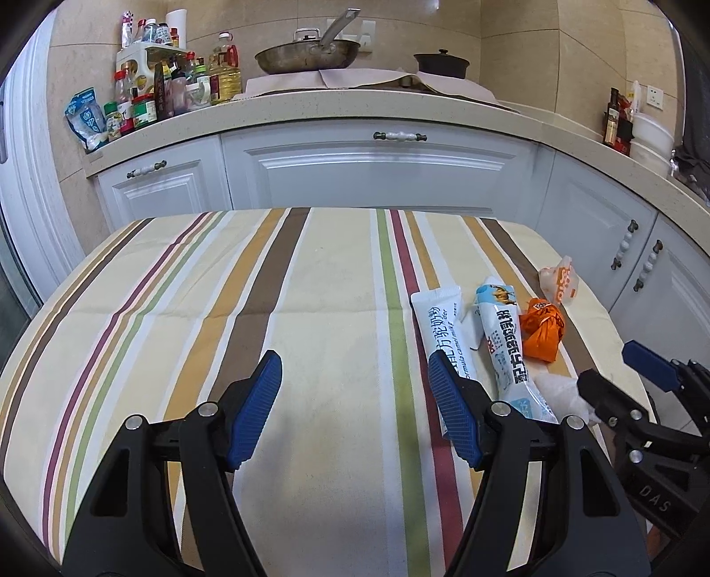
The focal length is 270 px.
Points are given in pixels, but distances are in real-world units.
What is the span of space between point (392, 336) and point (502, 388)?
3.60 inches

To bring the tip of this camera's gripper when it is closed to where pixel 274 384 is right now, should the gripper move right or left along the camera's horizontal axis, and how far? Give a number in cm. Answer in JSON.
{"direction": "left", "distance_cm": 3.5}

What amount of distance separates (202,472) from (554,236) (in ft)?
2.629

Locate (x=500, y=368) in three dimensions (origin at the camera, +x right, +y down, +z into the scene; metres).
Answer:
(0.095, 0.054, 0.158)

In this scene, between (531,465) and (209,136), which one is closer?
(531,465)

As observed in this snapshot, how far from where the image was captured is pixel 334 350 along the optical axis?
19.5cm

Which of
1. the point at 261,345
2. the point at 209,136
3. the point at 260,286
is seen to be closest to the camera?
the point at 261,345

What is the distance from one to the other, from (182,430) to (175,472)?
10.6 centimetres

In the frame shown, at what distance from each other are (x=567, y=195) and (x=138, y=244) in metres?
0.909

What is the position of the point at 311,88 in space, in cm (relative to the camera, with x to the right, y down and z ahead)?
(-10.6, -46.9, 51.7)

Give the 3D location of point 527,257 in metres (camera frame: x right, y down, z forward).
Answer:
(0.220, -0.038, 0.301)

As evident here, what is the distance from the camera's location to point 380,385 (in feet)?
0.568

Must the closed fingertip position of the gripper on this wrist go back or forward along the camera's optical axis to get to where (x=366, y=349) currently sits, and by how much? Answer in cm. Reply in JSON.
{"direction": "forward", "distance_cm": 6.6}

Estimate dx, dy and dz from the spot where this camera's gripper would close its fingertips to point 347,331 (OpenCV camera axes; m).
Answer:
(-0.007, 0.000, 0.079)

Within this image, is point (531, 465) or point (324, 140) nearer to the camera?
point (531, 465)

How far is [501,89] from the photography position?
0.757 m

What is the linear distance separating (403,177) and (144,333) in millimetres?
585

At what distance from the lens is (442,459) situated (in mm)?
131

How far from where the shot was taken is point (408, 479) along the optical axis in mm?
123

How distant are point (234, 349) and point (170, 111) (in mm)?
673

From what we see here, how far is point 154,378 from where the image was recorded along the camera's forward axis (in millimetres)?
162

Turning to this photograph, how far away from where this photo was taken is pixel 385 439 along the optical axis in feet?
0.470

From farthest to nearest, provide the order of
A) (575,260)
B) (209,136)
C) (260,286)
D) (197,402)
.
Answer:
(575,260) > (209,136) > (260,286) > (197,402)

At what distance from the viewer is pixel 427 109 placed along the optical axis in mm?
482

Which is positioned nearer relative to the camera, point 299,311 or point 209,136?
point 299,311

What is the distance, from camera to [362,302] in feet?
0.773

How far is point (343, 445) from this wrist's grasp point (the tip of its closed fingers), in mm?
59
